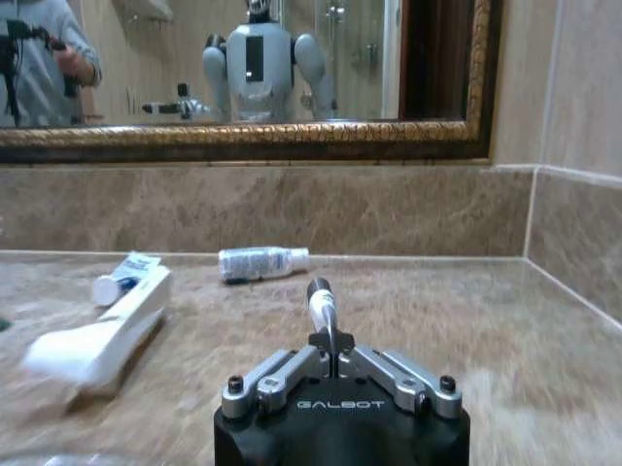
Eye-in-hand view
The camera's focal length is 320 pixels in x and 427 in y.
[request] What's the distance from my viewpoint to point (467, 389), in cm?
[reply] 28.4
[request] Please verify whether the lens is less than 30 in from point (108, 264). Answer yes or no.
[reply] Yes.
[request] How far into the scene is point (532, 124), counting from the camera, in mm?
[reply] 515
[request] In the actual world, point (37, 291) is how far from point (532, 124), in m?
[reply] 0.803
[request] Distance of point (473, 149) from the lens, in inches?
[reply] 20.6
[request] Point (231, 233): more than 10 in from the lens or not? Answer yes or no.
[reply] Yes.
